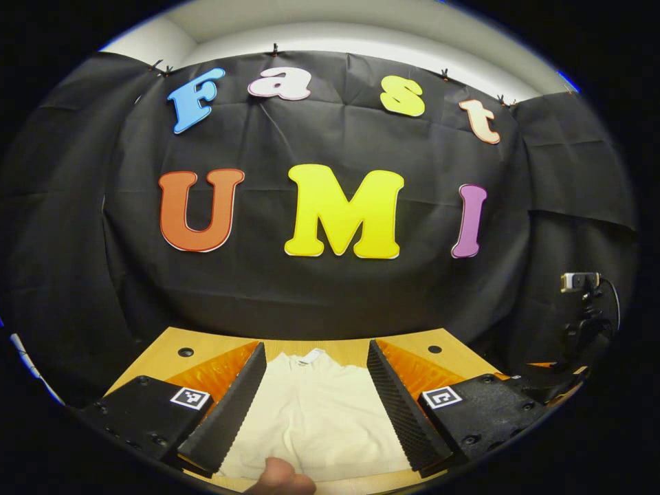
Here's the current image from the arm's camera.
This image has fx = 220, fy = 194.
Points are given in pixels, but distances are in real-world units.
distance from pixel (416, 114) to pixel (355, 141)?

0.308 m

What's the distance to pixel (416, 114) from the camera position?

0.631 m

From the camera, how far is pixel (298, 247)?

0.626 m

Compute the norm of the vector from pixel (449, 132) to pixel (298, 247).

0.746 m

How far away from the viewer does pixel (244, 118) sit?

0.568 m

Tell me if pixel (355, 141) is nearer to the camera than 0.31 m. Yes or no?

No

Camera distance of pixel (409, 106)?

0.624 m

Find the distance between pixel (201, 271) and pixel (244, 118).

0.585 m

